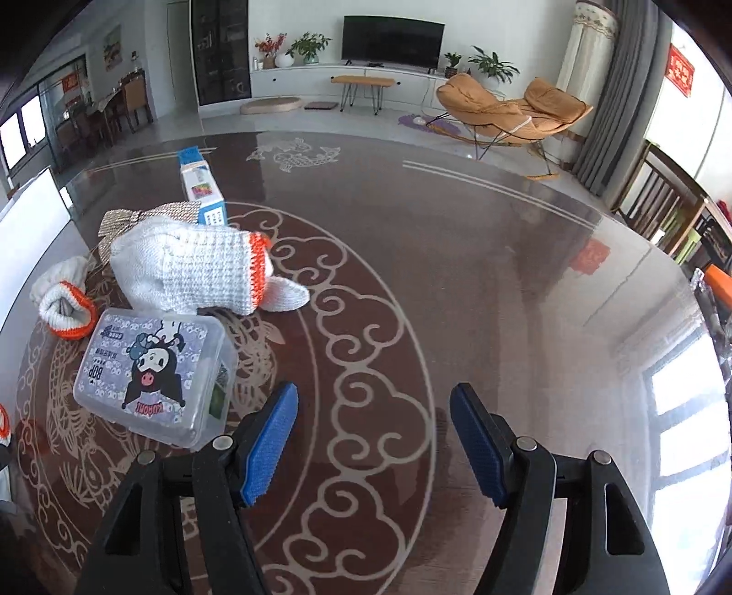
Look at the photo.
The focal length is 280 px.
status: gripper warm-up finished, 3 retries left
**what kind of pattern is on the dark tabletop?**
pale swirly scrolls

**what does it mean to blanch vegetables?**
boil briefly, then chill in ice water

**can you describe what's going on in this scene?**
a two-fingered gripper is reaching over a glossy dark table with a plastic case, white knitted gloves and a small carton on the left. behind it is a bright living room with a tv on a low white cabinet, some potted plants and a tan lounge chair.

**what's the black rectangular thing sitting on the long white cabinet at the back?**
a tv

**distance camera the spot at 387,201**
22.6cm

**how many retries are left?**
there are 3 retries left.

